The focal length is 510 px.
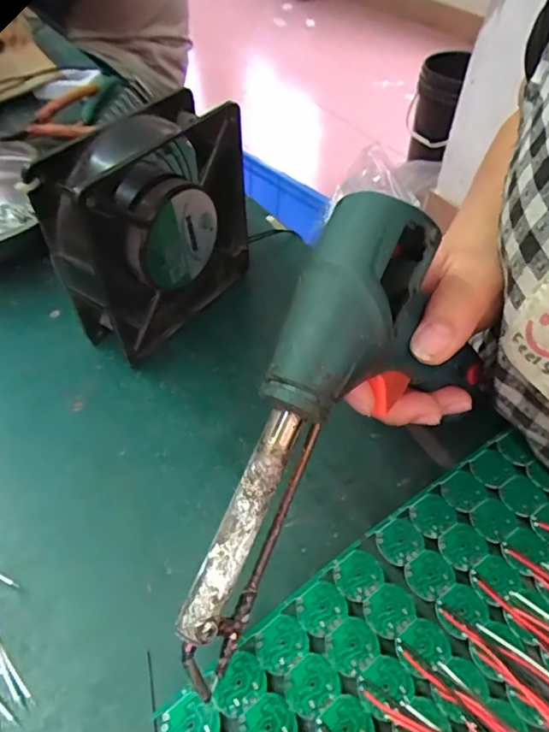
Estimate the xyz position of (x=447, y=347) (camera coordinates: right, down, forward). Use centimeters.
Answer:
(7.0, -0.7, 20.6)

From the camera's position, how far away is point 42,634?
0.706 ft

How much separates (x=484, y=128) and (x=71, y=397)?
1643mm

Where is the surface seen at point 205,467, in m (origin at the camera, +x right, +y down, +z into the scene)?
(-0.036, 0.053, 0.269)

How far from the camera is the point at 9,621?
0.218 m

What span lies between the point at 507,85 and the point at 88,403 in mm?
1579

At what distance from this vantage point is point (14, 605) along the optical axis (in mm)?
223

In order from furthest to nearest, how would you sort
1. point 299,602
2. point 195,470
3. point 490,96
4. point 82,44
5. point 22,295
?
point 490,96 > point 82,44 > point 22,295 > point 195,470 > point 299,602

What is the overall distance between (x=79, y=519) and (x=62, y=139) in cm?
41.7

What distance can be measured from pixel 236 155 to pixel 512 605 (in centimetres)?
26.8

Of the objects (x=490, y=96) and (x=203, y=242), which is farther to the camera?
(x=490, y=96)

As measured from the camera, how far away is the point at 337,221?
188mm

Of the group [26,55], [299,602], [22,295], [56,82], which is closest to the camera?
[299,602]

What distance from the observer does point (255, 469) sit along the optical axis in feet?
0.579

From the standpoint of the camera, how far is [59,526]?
24.8cm

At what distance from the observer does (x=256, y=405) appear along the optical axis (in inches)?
11.59

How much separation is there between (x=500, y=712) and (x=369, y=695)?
4.9cm

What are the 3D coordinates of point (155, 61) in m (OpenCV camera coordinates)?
(-0.284, -0.723, 1.220)

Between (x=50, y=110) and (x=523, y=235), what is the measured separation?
49.5cm

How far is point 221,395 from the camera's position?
0.987 ft

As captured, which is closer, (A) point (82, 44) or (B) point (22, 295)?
(B) point (22, 295)

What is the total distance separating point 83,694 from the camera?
0.658ft
